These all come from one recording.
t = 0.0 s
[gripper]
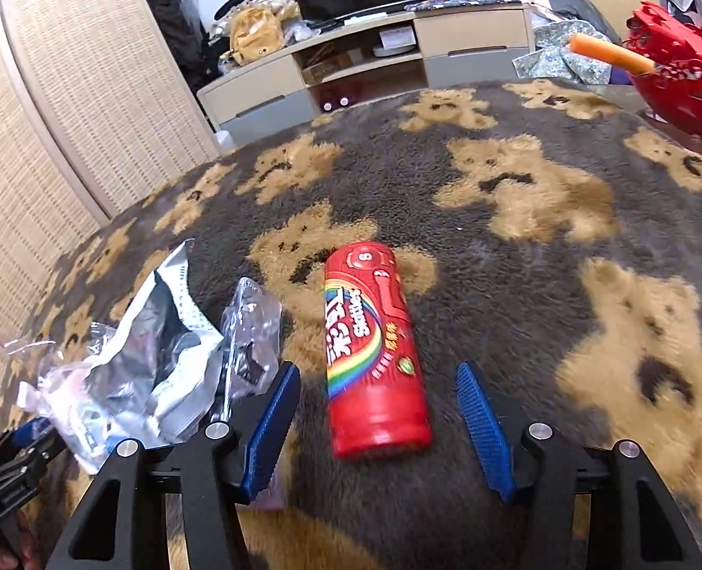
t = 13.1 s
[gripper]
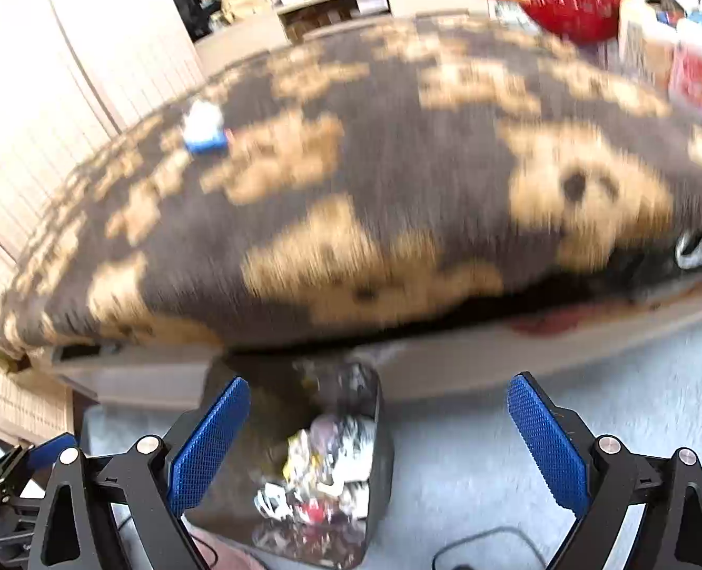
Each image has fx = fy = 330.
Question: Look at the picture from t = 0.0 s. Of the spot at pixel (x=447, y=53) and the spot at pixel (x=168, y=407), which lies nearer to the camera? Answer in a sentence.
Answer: Between the spot at pixel (x=447, y=53) and the spot at pixel (x=168, y=407), the one that comes first in depth is the spot at pixel (x=168, y=407).

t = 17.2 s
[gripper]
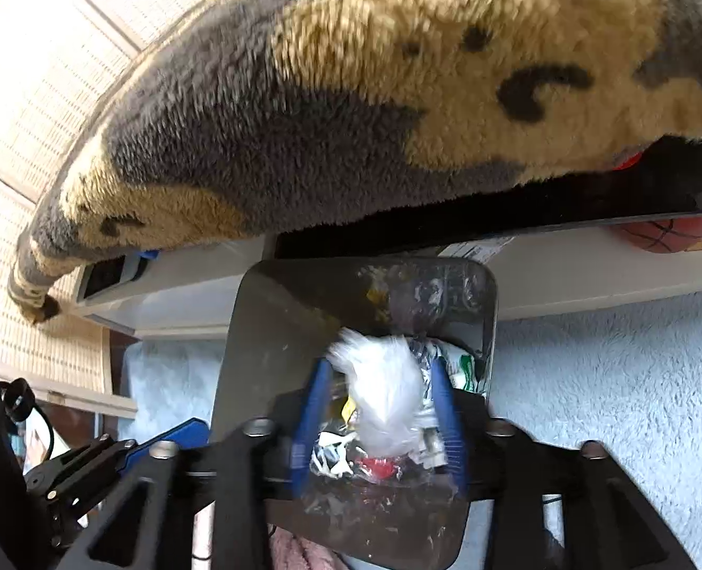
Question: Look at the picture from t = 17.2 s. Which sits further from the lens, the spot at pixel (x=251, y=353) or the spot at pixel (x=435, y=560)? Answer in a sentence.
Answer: As for the spot at pixel (x=435, y=560) and the spot at pixel (x=251, y=353), the farther away is the spot at pixel (x=251, y=353).

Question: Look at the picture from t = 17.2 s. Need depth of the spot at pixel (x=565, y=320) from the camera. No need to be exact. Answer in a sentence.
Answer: The spot at pixel (x=565, y=320) lies at roughly 13 inches from the camera.

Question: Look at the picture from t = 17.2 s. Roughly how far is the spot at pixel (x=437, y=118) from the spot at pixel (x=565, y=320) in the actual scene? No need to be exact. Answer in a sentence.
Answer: Going straight from the spot at pixel (x=437, y=118) to the spot at pixel (x=565, y=320) covers 14 inches.

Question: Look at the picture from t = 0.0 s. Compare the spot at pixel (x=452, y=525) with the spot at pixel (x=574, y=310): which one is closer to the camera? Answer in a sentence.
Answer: In the comparison between the spot at pixel (x=452, y=525) and the spot at pixel (x=574, y=310), the closer to the camera is the spot at pixel (x=452, y=525).

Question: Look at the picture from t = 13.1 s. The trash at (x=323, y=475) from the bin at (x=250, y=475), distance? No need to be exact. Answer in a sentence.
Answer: Measured in 3D, the distance from the trash at (x=323, y=475) to the bin at (x=250, y=475) is 4 inches.

